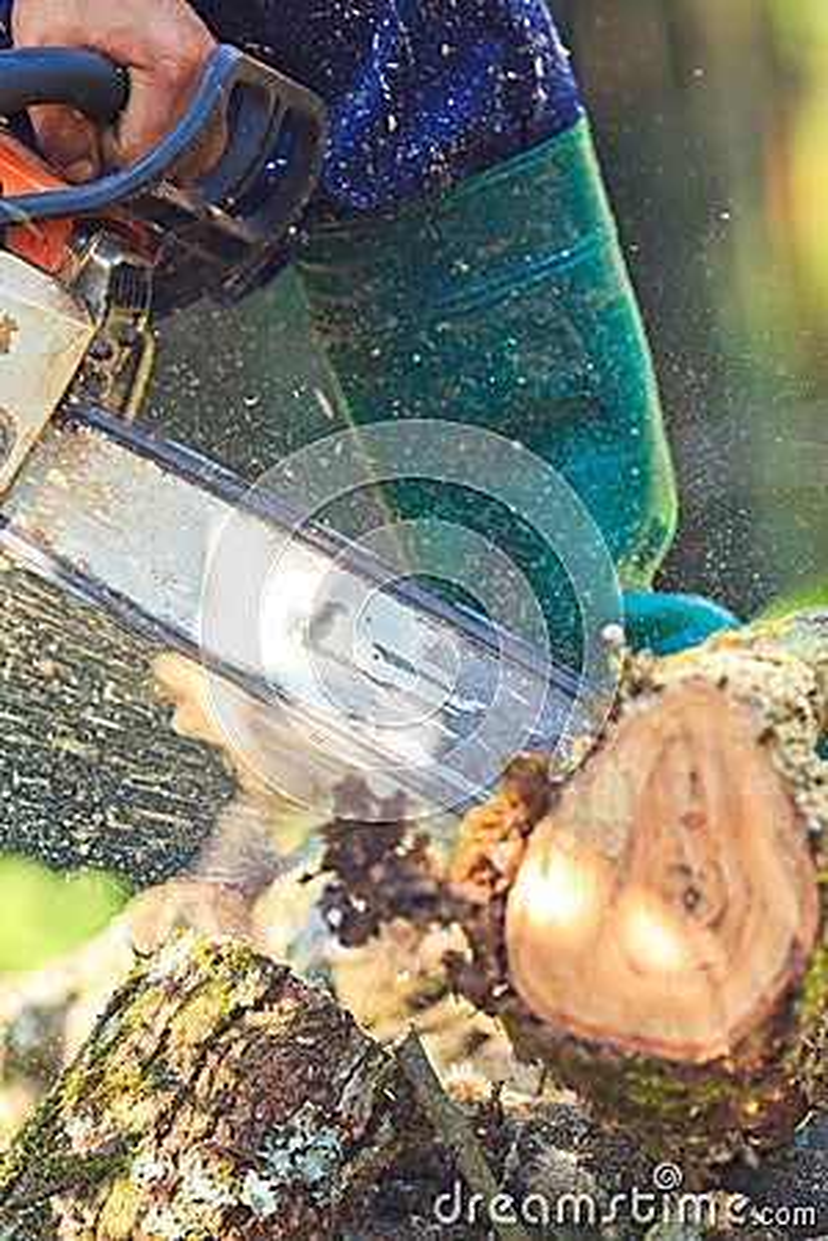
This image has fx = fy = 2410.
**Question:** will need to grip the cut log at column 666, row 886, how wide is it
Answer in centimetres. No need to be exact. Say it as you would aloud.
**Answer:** Nineteen centimetres.

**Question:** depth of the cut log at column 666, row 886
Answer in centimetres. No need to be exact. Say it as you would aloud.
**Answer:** One hundred twenty-three centimetres.

